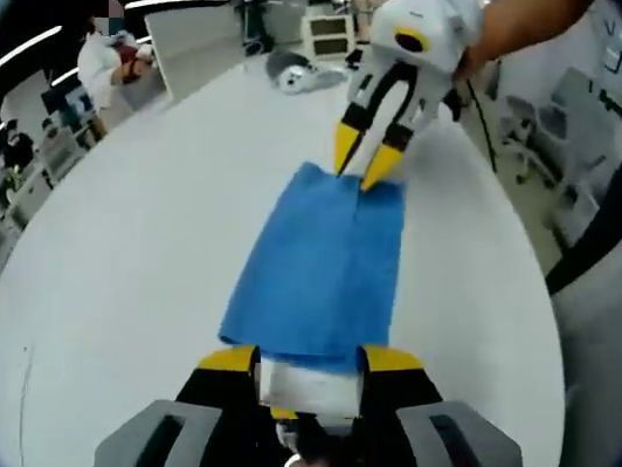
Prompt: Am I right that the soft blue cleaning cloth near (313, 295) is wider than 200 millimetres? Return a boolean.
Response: False

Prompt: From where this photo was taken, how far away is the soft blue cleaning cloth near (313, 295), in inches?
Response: The distance between the lens and the soft blue cleaning cloth near (313, 295) is 6.5 inches.

